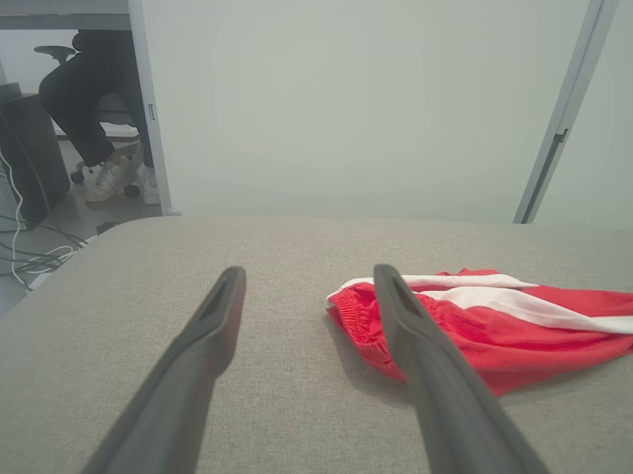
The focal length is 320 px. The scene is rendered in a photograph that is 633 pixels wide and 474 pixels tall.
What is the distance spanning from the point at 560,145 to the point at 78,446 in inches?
43.28

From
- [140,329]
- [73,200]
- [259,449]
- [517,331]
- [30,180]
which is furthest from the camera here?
[73,200]

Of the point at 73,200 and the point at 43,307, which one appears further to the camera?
the point at 73,200

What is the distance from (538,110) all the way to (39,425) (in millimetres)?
1059

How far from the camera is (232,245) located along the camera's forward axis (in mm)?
456

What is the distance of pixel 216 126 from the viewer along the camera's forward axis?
80.6 centimetres

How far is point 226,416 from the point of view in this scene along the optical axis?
0.779ft

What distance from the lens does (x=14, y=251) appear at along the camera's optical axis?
3.633 ft

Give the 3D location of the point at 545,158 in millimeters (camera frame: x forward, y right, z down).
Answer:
(861, 613, -209)

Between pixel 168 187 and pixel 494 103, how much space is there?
2.822 ft

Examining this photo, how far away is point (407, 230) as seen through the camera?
0.53 meters

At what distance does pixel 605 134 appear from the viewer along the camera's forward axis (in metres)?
0.83

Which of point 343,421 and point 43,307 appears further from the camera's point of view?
point 43,307

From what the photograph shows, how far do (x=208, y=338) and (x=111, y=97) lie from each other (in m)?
1.80

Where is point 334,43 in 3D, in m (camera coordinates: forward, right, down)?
(0.730, 0.040, -0.430)

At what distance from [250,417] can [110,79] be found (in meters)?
1.71

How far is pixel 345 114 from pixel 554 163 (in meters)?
0.58

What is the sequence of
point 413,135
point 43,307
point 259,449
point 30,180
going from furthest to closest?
point 30,180, point 413,135, point 43,307, point 259,449

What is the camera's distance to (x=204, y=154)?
2.744 feet

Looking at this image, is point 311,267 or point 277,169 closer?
point 311,267

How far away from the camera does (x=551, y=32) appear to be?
725 millimetres

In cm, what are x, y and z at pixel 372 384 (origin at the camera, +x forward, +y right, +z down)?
(26.5, 4.7, 12.4)

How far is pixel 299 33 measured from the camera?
2.363ft
